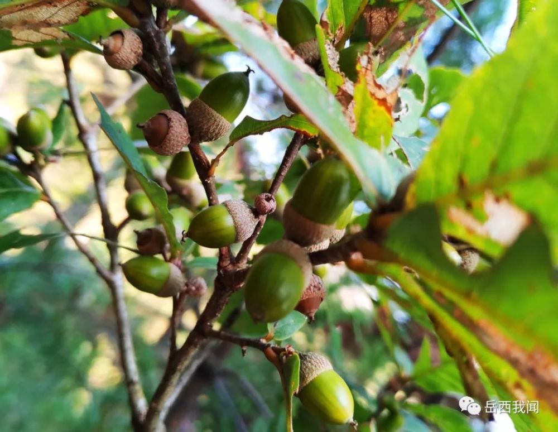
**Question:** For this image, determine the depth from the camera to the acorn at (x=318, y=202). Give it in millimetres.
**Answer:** From where the picture was taken, the acorn at (x=318, y=202) is about 124 mm away.

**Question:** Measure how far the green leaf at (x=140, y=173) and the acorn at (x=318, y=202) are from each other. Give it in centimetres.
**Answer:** Measured point to point, the green leaf at (x=140, y=173) and the acorn at (x=318, y=202) are 6.2 cm apart.

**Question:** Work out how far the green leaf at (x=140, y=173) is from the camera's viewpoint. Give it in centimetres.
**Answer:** Seen from the camera, the green leaf at (x=140, y=173) lies at a depth of 16.6 cm.

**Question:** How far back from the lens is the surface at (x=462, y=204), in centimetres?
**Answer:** The surface at (x=462, y=204) sits 11.3 cm from the camera.

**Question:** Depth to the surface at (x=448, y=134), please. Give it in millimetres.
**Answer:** From the viewpoint of this photo, the surface at (x=448, y=134) is 112 mm away.

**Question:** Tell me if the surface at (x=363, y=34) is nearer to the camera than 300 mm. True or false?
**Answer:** True.

